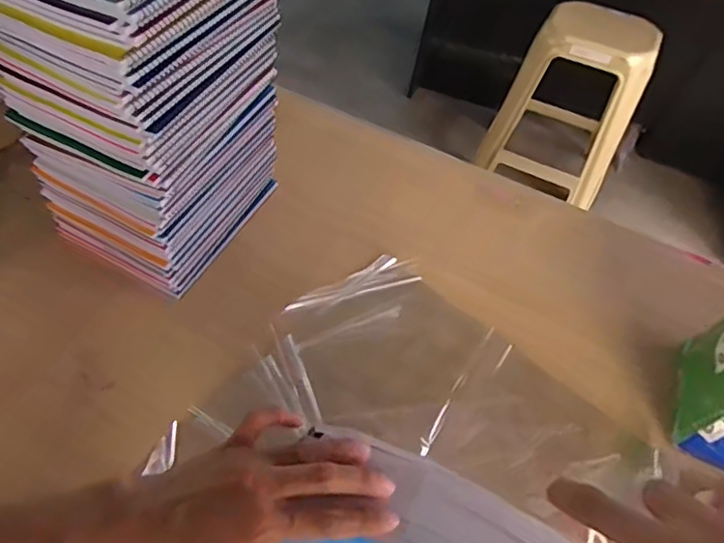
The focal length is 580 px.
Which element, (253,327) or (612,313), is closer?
(253,327)

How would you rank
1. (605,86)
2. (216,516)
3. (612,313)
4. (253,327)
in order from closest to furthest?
(216,516), (253,327), (612,313), (605,86)

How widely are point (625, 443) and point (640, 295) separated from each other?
0.227 meters

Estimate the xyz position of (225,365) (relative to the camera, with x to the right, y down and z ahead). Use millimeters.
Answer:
(-182, 122, 764)

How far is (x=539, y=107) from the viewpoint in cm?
256.1

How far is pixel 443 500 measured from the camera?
41.0cm

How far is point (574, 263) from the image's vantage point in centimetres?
92.6

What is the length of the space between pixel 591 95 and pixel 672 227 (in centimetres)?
62.4

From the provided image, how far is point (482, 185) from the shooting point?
0.962 meters

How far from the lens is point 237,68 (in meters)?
0.647

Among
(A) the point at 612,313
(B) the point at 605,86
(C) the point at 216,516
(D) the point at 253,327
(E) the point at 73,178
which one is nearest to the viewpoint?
(C) the point at 216,516

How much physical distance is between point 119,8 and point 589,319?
74.6 centimetres

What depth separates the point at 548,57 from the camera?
206.6 centimetres

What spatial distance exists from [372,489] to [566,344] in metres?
0.567

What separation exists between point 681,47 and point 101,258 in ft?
8.046

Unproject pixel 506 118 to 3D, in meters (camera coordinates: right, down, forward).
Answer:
(0.559, -0.611, 2.305)

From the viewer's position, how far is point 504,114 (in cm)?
231.8

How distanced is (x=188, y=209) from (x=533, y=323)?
52.2 cm

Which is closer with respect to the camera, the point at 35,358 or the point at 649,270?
the point at 35,358

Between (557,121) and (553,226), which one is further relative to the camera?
(557,121)

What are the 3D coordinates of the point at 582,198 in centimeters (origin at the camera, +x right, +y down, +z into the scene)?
(84.4, -29.5, 233.7)

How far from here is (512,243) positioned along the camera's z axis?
36.73 inches

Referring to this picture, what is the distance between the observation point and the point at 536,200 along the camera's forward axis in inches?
38.40
